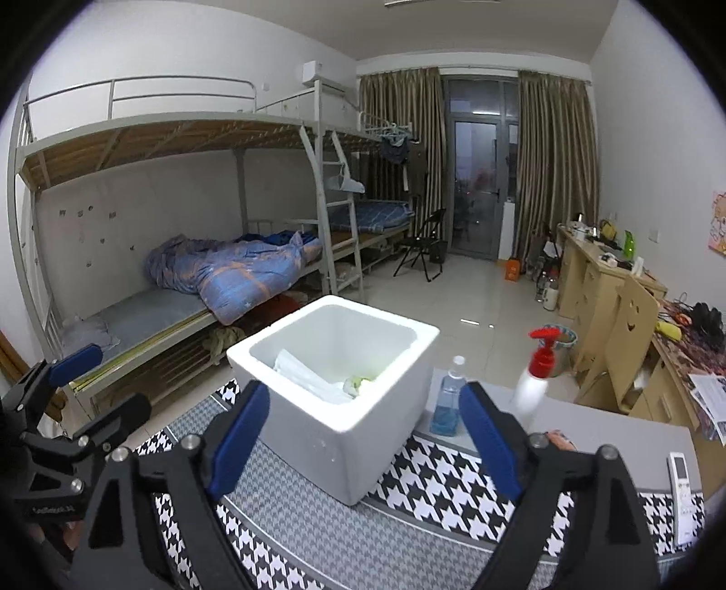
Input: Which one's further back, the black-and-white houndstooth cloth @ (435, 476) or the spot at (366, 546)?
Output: black-and-white houndstooth cloth @ (435, 476)
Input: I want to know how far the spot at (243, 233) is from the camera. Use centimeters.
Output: 247.2
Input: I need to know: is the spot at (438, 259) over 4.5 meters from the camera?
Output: no
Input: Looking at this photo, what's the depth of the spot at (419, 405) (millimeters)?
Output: 337
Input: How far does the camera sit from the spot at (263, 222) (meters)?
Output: 2.334
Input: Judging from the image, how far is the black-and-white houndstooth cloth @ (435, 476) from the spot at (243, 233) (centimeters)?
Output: 268.5
